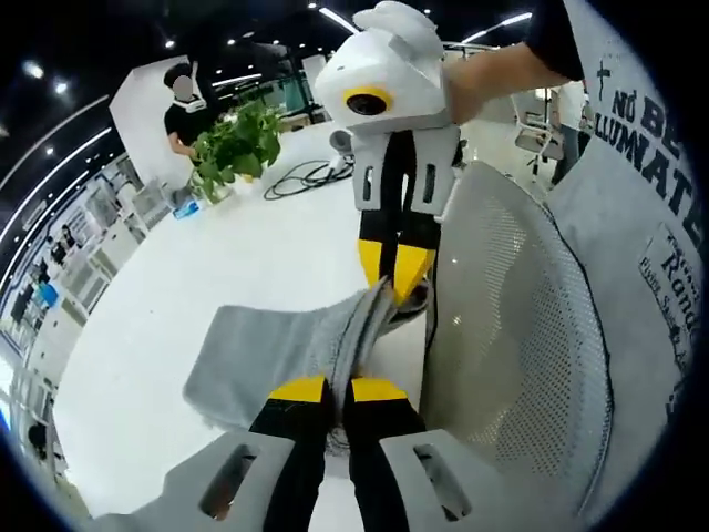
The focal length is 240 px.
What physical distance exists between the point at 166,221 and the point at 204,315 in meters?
0.86

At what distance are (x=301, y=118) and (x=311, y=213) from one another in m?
1.63

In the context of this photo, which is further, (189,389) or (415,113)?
(189,389)

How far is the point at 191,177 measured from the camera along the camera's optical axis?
664mm

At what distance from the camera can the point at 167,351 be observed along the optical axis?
0.33 meters

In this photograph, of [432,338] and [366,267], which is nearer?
[366,267]

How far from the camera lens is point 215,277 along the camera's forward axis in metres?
0.45

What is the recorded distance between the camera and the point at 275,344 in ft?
0.99

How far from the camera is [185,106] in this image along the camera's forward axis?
100.5cm

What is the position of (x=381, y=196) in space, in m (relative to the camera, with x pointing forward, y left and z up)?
(0.166, -0.025, 0.053)

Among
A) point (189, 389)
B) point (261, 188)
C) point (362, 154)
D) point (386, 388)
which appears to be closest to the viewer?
point (386, 388)

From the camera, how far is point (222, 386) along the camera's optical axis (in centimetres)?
26.0

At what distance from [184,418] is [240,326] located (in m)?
0.18

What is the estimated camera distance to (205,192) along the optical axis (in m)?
0.66

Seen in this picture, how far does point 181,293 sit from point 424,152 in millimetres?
550

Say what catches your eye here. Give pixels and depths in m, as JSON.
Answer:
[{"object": "white table", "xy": [222, 256], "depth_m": 0.503}, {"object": "potted plant", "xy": [234, 144], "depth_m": 0.586}, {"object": "grey towel", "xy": [267, 354], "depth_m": 0.292}]

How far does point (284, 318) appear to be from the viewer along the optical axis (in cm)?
33.1

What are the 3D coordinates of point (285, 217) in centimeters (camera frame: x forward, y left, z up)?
(55.5, 15.2, 12.7)
